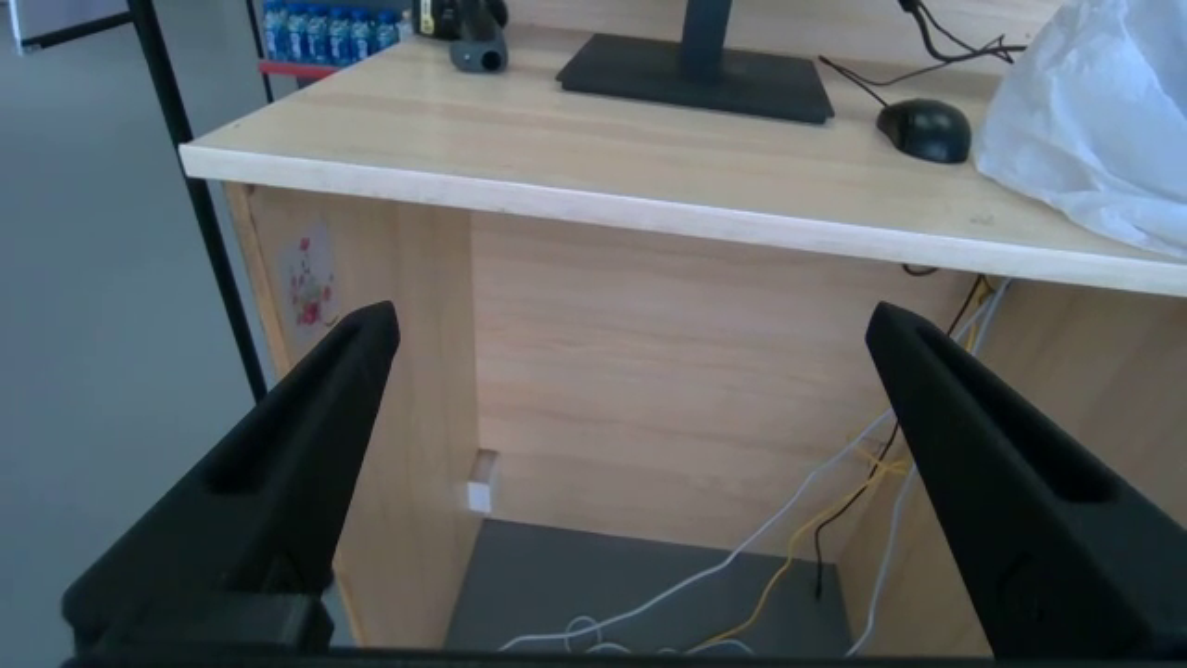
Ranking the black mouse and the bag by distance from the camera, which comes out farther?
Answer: black mouse
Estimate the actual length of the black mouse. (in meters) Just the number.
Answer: 0.069
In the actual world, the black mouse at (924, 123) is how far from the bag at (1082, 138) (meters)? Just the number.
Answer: 0.104
